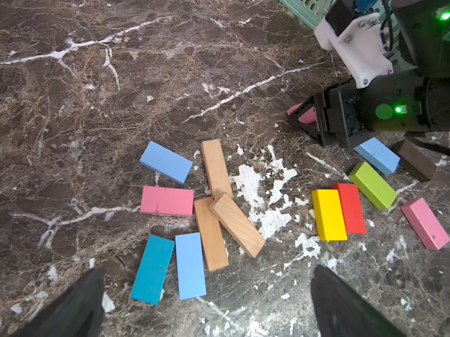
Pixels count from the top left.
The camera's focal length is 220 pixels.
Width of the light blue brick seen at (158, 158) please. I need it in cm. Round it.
Approx. 3 cm.
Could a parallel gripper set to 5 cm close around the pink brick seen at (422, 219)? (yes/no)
Yes.
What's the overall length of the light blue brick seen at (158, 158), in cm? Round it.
Approx. 6 cm.
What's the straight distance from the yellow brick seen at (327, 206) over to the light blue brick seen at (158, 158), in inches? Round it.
Approx. 9 in.
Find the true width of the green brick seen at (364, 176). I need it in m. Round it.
Approx. 0.03 m.
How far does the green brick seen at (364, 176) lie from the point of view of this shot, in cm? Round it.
Approx. 31 cm.
